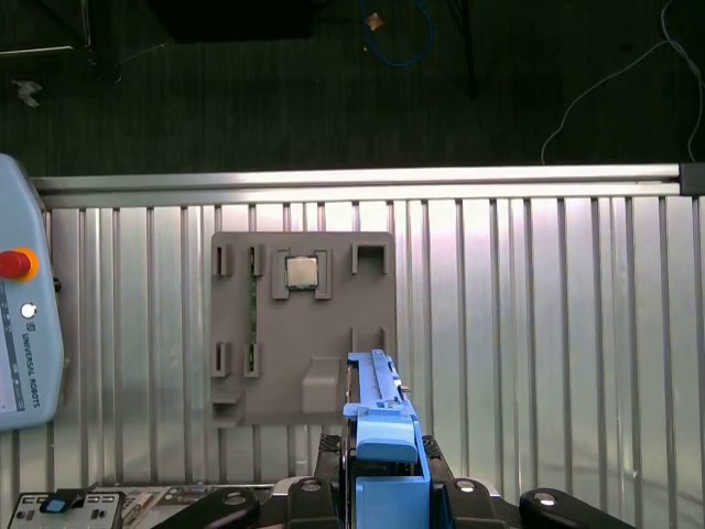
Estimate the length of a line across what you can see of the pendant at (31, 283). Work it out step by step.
Physical size ≈ 25.9 cm
Endpoints: (31, 185), (31, 425)
Size in pixels = 425 - 185 = 240 px
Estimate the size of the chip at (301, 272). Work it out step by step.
Physical size ≈ 3.5 cm
Endpoints: (301, 257), (301, 289)
Size in pixels = 289 - 257 = 32 px
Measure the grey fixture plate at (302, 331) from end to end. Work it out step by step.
Physical size ≈ 21.6 cm
Endpoints: (302, 231), (302, 423)
Size in pixels = 423 - 231 = 192 px
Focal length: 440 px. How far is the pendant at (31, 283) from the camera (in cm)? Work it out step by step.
Depth = focal length × physical size / size in pixels = 440 × 25.9 / 240 = 47.5 cm
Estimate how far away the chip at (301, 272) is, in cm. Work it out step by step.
Depth = focal length × physical size / size in pixels = 440 × 3.5 / 32 = 48.1 cm
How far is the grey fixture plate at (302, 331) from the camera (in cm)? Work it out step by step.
Depth = focal length × physical size / size in pixels = 440 × 21.6 / 192 = 49.5 cm
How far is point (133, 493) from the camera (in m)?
0.47
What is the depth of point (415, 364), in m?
0.50
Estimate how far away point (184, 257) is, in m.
0.50
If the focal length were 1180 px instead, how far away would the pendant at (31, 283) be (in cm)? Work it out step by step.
Depth = focal length × physical size / size in pixels = 1180 × 25.9 / 240 = 127.3 cm
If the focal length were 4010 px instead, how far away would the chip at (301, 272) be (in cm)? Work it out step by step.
Depth = focal length × physical size / size in pixels = 4010 × 3.5 / 32 = 438.6 cm
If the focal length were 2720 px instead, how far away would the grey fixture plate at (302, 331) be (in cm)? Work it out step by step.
Depth = focal length × physical size / size in pixels = 2720 × 21.6 / 192 = 306.0 cm
